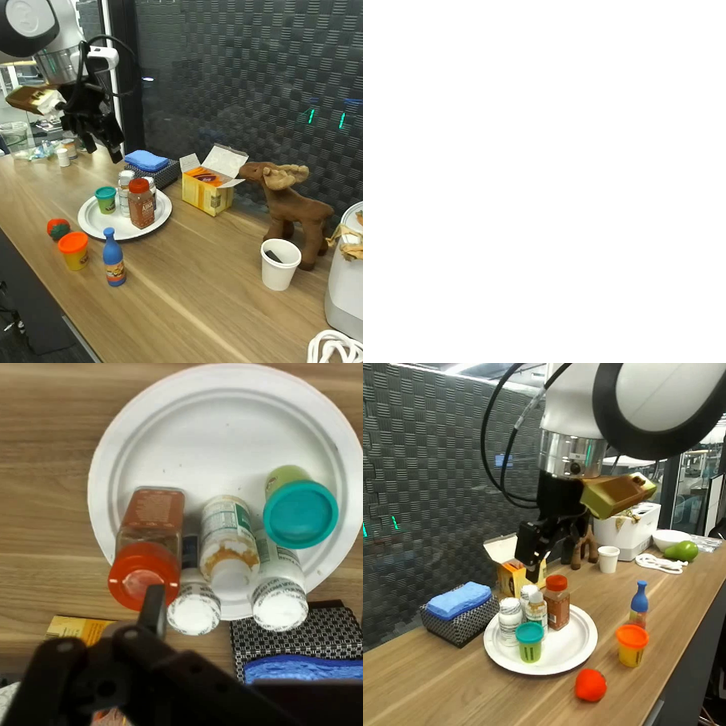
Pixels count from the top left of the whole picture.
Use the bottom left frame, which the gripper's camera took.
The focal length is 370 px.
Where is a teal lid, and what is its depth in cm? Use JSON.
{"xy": [300, 513], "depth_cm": 25.3}
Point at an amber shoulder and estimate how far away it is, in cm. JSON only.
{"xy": [227, 549], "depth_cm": 24.7}
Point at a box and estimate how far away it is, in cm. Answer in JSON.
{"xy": [302, 637], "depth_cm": 32.8}
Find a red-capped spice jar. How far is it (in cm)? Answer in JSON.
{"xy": [152, 529], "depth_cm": 24.8}
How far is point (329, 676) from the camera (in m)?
0.310
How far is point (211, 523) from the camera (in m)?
0.273
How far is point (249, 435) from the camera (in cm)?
28.2
